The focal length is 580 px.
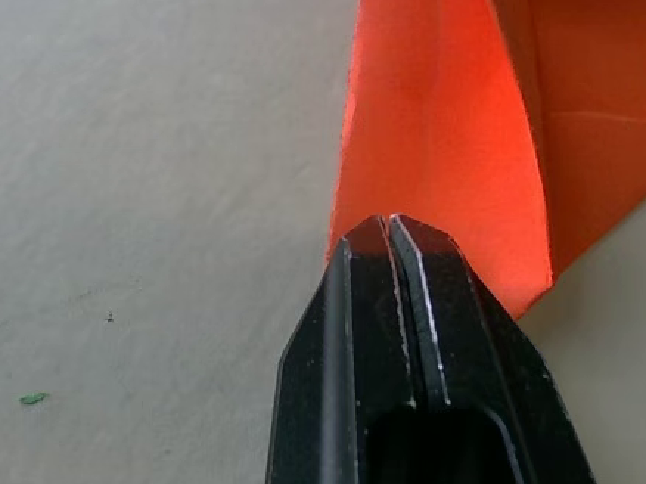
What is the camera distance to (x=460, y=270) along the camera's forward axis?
76 millimetres

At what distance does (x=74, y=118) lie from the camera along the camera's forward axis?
0.121 metres

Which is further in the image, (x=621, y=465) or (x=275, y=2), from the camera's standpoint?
(x=275, y=2)

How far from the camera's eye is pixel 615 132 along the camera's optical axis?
0.114m

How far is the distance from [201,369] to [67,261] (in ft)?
0.110

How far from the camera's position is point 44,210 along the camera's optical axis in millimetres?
114

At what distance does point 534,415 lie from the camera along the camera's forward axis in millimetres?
61

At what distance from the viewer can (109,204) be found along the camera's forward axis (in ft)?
0.373

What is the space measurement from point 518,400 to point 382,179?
0.057 m

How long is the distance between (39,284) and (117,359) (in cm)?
2.2

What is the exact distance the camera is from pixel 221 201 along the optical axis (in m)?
0.112

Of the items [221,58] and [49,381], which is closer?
[49,381]

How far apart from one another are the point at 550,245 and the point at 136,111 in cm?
8.6

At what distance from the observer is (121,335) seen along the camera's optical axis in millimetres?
104

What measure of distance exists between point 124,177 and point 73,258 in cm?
1.8

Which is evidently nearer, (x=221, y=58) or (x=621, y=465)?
(x=621, y=465)

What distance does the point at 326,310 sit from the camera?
0.072 metres

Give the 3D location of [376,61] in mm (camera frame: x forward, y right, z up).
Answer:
(120, 11, 38)

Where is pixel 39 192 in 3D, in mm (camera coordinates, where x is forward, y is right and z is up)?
(116, -56, 10)

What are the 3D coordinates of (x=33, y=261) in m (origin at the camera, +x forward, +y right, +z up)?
(0.111, -0.054, -0.004)

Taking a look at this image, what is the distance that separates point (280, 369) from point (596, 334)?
2.33 inches
